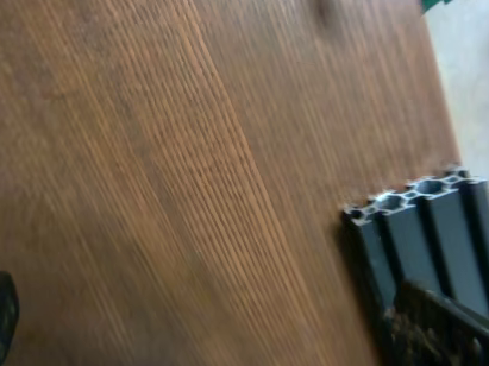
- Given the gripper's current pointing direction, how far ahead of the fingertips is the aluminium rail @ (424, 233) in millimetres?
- It's 75 millimetres.
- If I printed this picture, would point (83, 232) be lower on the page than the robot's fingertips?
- No.
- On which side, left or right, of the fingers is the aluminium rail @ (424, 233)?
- That's right.
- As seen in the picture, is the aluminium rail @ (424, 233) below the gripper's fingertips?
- No.
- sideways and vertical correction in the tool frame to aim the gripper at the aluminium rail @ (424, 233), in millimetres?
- Go 99 millimetres to the right and 32 millimetres down.
